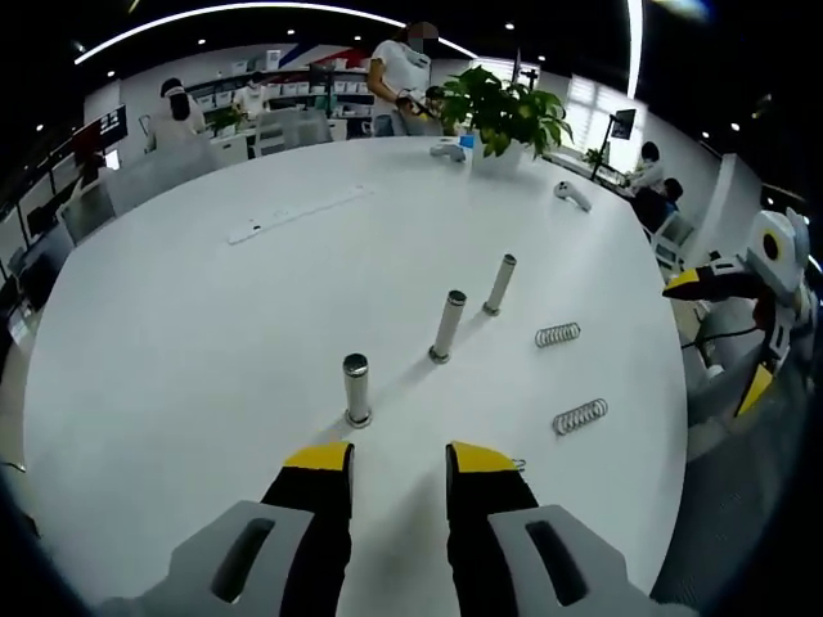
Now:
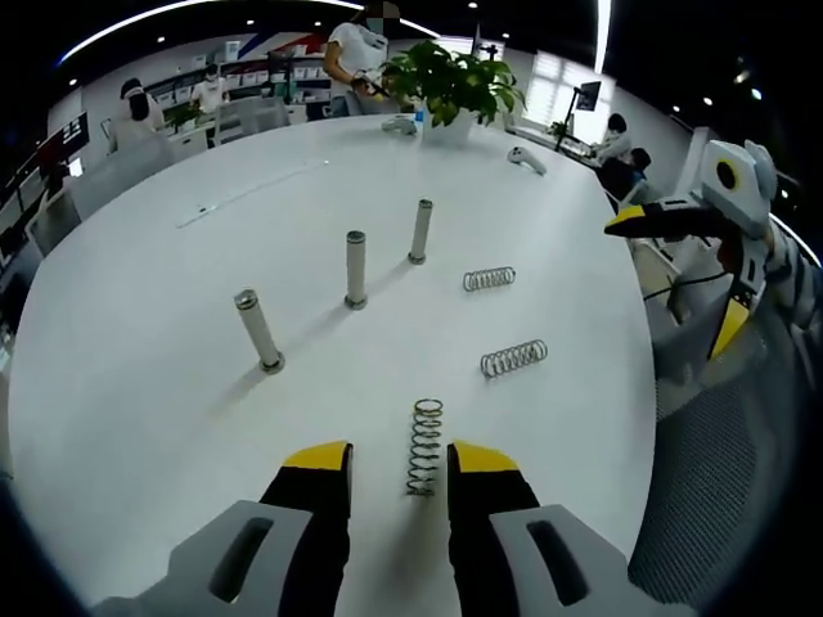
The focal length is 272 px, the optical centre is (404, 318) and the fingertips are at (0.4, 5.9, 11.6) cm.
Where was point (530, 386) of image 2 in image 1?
[592, 442]
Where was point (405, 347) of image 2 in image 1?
[488, 405]
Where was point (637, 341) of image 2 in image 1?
[674, 391]
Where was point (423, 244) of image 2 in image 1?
[500, 297]
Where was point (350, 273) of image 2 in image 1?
[442, 329]
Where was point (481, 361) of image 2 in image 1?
[554, 421]
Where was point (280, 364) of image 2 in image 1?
[369, 419]
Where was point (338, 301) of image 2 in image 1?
[421, 353]
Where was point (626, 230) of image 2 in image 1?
[681, 293]
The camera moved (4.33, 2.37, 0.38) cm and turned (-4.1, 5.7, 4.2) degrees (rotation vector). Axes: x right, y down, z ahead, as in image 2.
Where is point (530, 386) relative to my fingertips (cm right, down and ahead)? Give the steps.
In image 1: (592, 442)
Lens distortion: too large to triangulate
Estimated depth ≈ 16.7 cm
Right of the camera ≈ 8.6 cm
Down from the camera ≈ 4.6 cm
Offset = (right, down, depth) − fingertips = (8.6, 4.6, 16.7) − (0.4, 5.9, 11.6) = (8.2, -1.3, 5.1) cm
Is that point where the fingertips would close? no
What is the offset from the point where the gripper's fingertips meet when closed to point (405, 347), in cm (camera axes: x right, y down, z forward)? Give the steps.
In image 1: (488, 405)
Lens distortion: too large to triangulate
Estimated depth ≈ 17.8 cm
Right of the camera = (x − centre x) × depth ÷ focal length = (405 − 404) × 17.8 ÷ 272 = 0.1 cm
Down from the camera = (y − centre y) × depth ÷ focal length = (347 − 318) × 17.8 ÷ 272 = 1.9 cm
Offset = (right, down, depth) − fingertips = (0.1, 1.9, 17.8) − (0.4, 5.9, 11.6) = (-0.3, -4.0, 6.2) cm
Is that point where the fingertips would close? no
